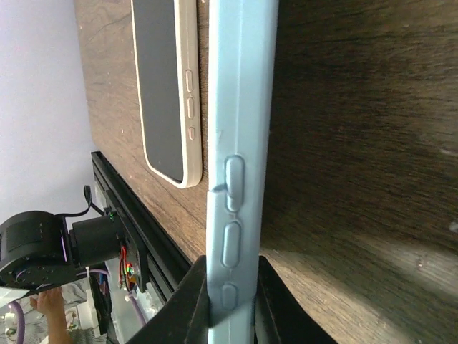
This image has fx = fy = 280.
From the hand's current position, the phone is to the left.
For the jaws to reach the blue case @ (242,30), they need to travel 0 cm to the right, 7 cm up and 2 cm back.
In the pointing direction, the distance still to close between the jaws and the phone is 10 cm.
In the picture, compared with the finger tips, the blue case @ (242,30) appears higher.
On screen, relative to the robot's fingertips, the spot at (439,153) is higher.
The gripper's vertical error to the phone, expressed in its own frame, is 8 cm up.
